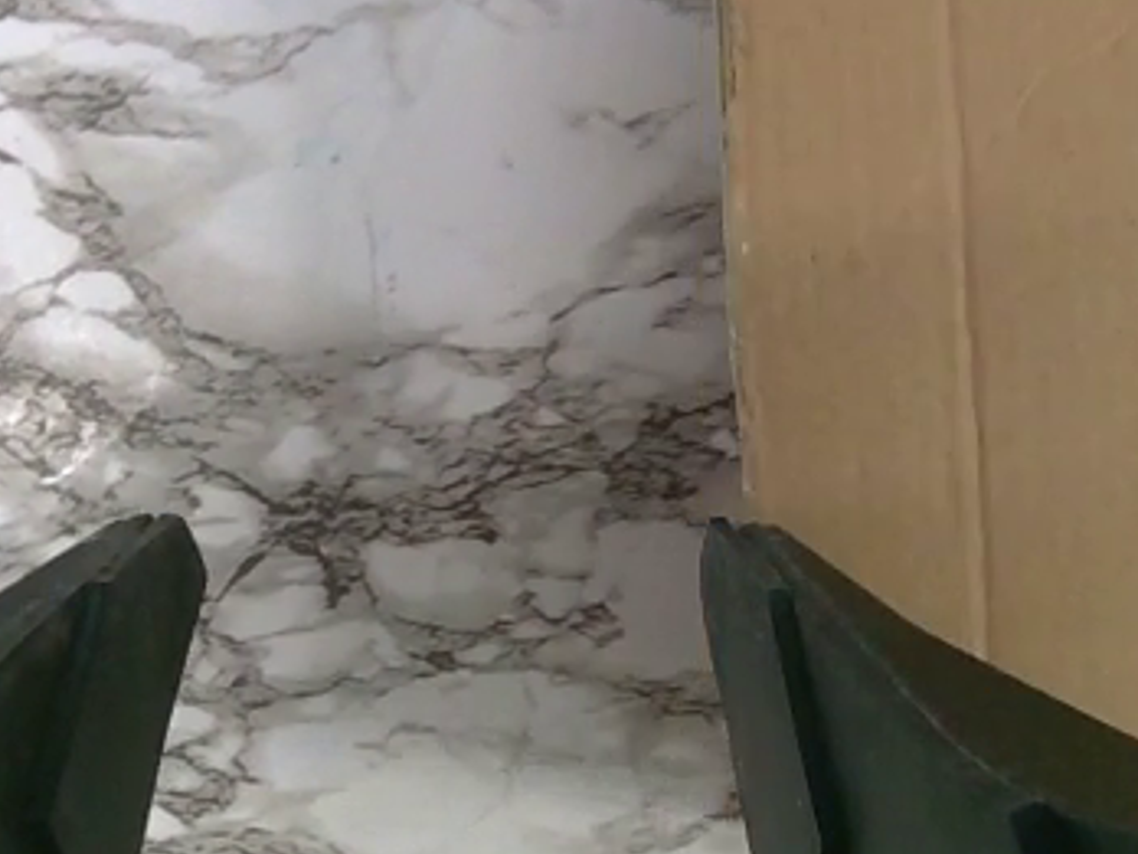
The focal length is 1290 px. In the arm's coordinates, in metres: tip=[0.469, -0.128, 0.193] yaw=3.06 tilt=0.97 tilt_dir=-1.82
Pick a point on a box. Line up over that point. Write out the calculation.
Box: at (1129, 37)
Going straight down, the gripper lands at: (308, 519)
Offset right in the image ~ 0.091 m
Offset up in the image ~ 0.067 m
Image right, in the arm's axes = (cos(yaw), sin(yaw)) = (cos(3.06), sin(3.06)) = (-0.997, 0.082)
Image up, in the arm's axes = (-sin(yaw), cos(yaw)) = (-0.082, -0.997)
Move = offset right * image right + offset up * image up = 0.091 * (-0.997, 0.082) + 0.067 * (-0.082, -0.997) = (-0.096, -0.059) m
Target = tip + move = (0.469, -0.128) + (-0.096, -0.059) = (0.373, -0.187) m
Distance to move = sqrt((-0.096)**2 + (-0.059)**2) = 0.113 m
Lined up to begin with (within 0.02 m)? 0.113 >= 0.02, so no
